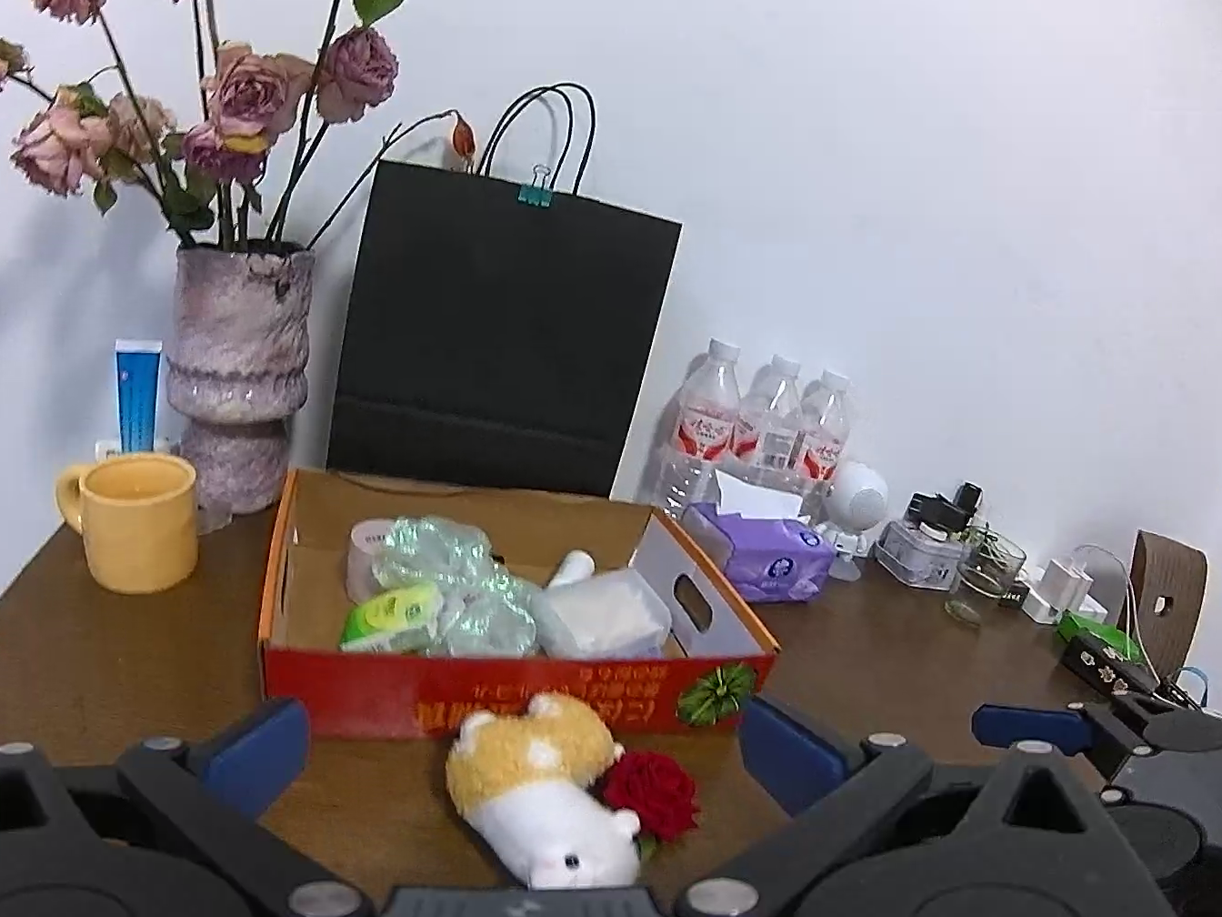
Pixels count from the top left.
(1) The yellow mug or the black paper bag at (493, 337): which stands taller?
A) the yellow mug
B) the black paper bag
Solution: B
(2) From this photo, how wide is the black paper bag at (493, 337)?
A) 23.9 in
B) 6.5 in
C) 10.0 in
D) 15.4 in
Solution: C
